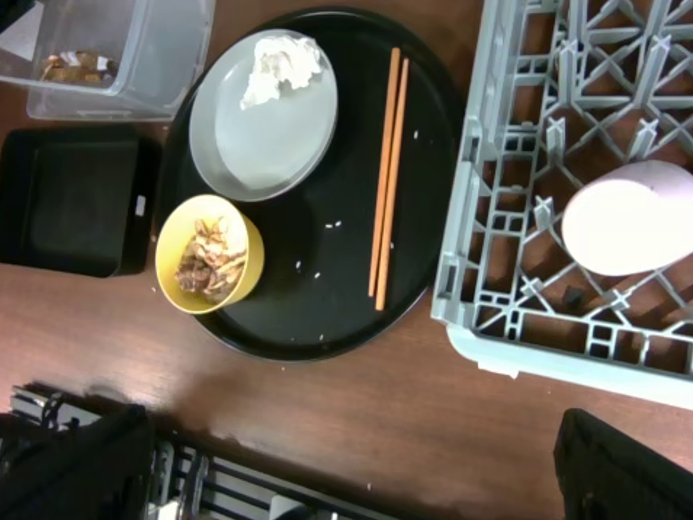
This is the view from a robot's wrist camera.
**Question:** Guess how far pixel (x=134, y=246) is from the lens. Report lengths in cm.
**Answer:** Pixel (x=134, y=246) sits about 55.8 cm away.

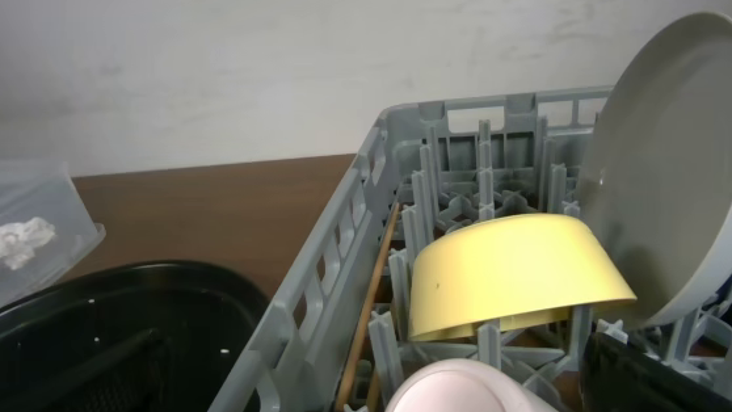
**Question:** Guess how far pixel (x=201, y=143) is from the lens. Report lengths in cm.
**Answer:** Pixel (x=201, y=143) sits about 69.5 cm away.

